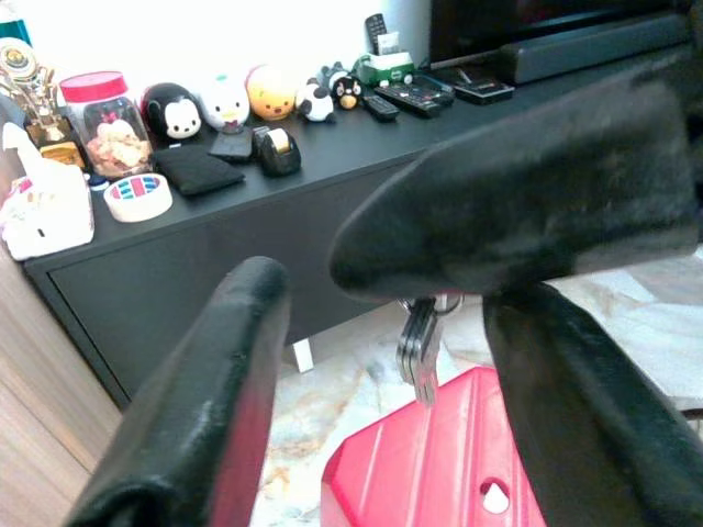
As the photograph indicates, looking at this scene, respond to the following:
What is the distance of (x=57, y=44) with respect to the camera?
824 millimetres

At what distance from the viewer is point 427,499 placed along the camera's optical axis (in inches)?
17.32

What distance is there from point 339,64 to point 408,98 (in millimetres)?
225

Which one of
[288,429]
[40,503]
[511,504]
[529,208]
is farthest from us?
[288,429]

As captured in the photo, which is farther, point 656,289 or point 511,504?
point 656,289

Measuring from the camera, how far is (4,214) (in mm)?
593

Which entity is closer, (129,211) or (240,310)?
(240,310)

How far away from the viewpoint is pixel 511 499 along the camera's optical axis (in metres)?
0.433

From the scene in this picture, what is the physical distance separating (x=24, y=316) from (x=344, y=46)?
88.3 cm

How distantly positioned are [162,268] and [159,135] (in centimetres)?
34.5

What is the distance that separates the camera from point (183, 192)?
71.0cm

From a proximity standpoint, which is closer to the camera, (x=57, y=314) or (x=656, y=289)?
(x=57, y=314)

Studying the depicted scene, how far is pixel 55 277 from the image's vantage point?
2.017 feet

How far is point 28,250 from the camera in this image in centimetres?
58.9

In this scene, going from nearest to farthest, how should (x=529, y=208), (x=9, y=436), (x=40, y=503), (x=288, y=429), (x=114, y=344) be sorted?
(x=529, y=208) < (x=9, y=436) < (x=40, y=503) < (x=114, y=344) < (x=288, y=429)

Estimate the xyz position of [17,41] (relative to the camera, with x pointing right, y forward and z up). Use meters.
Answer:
(-0.544, 0.713, 0.355)

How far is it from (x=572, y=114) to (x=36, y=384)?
641 millimetres

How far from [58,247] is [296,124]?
51.7 centimetres

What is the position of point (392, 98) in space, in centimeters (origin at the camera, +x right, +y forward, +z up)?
(8.5, 99.9, 36.8)

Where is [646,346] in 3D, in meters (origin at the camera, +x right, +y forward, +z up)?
(0.742, 1.122, -0.217)

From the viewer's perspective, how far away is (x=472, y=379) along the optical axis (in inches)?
21.82

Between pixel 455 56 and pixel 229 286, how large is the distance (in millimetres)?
1118

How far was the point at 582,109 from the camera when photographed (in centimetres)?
6.9
